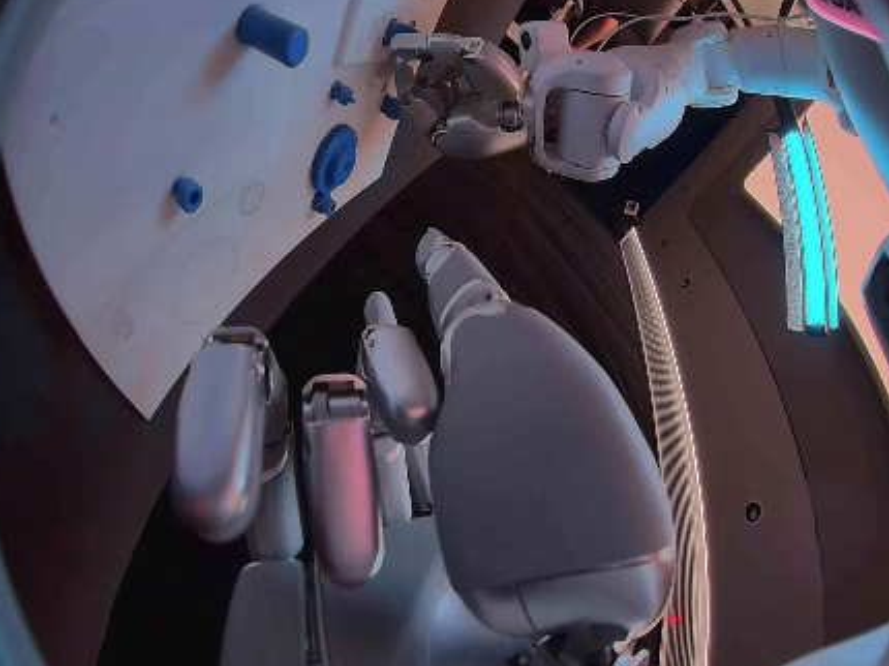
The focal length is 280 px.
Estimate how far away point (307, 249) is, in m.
0.318
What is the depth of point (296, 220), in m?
0.249
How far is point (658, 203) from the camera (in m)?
2.346
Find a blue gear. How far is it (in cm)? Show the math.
Location: (333, 166)
Endpoints: (318, 192), (350, 128)
Size in the image = sqrt((350 - 318)^2 + (192 - 128)^2) = 72 px
Physical size ≈ 6.0 cm
Depth = focal length * physical size / size in the image = 280 * 6.0 / 72 = 23.3 cm
